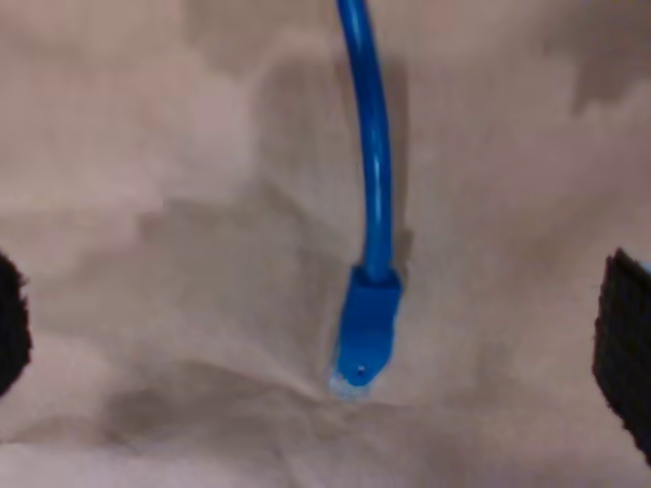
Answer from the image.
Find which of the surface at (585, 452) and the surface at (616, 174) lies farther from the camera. The surface at (585, 452).
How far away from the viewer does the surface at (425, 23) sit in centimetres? 17.6 centimetres.
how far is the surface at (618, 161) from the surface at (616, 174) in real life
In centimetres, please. 0.4 centimetres.
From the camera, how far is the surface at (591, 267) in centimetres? 19.7 centimetres.
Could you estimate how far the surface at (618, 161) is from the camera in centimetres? 18.3 centimetres.
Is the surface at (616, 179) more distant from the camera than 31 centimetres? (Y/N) N.
